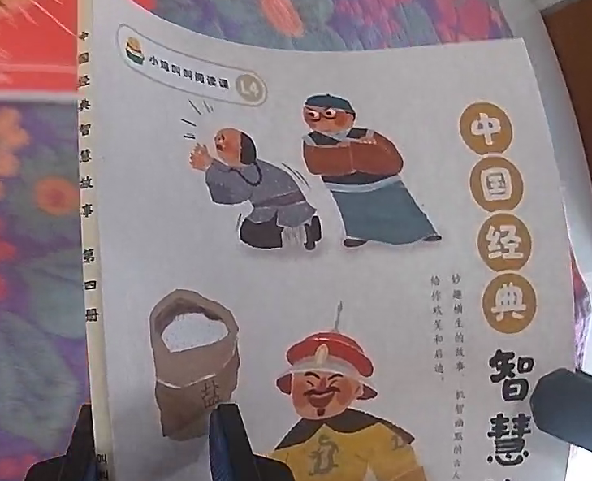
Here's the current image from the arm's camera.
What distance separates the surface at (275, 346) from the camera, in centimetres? 15.1 cm
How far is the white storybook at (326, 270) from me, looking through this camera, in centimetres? 16.9 cm
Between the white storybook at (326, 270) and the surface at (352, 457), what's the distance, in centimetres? 6.4 cm
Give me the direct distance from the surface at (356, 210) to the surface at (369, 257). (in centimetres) 1.7 cm
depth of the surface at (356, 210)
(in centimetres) 17.7 cm
